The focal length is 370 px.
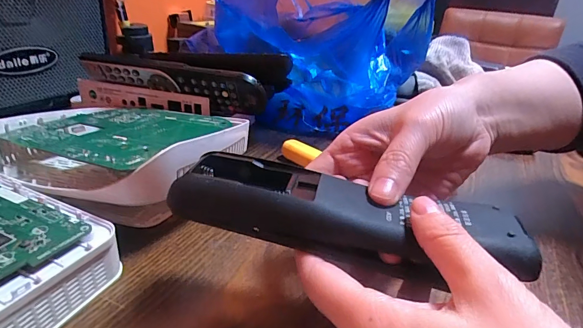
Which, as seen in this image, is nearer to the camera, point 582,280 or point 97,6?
point 582,280

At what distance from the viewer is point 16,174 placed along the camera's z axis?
0.274 metres

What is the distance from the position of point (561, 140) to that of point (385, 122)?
157mm

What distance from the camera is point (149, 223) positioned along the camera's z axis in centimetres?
26.2

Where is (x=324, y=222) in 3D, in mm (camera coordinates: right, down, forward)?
(14, 26, 163)

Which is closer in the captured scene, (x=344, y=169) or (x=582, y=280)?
(x=344, y=169)

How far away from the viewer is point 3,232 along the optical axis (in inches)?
7.48

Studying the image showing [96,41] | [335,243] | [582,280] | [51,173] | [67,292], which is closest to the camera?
[335,243]

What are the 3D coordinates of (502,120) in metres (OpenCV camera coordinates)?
(0.133, -0.028, 0.235)

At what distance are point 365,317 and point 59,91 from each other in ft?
1.438

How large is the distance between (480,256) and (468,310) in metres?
0.021

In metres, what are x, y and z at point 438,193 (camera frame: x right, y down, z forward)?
(0.088, 0.018, 0.222)

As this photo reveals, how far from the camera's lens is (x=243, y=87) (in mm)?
335

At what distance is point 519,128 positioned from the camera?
24.3cm

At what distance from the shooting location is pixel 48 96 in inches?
16.47

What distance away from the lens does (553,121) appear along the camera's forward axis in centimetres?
25.4

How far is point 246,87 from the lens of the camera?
0.335m

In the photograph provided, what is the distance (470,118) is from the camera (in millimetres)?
212

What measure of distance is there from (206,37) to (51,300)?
0.417 metres

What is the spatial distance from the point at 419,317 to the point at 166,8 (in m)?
0.787

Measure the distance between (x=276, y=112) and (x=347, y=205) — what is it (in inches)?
11.52

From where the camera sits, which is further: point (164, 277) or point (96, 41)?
point (96, 41)

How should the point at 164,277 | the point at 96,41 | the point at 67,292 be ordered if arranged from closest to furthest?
1. the point at 67,292
2. the point at 164,277
3. the point at 96,41
